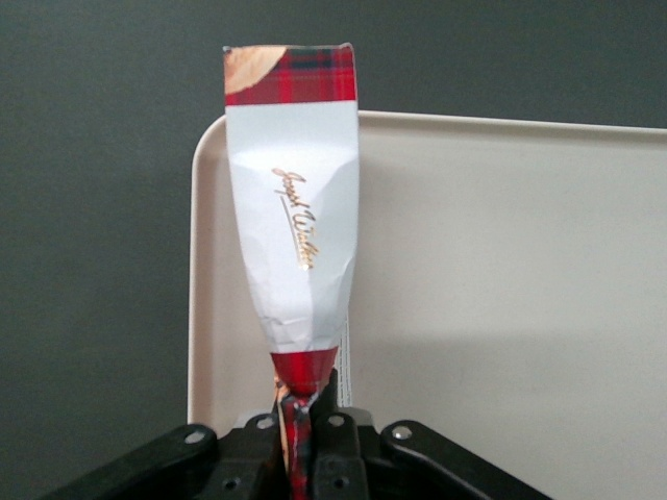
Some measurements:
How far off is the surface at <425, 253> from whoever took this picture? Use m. 0.225 metres
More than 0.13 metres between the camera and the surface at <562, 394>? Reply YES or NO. YES
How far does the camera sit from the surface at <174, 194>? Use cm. 21.0 centimetres
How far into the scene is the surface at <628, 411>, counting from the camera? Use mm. 238 millimetres
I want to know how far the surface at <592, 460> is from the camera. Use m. 0.234 metres
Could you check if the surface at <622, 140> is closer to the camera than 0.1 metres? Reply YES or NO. NO
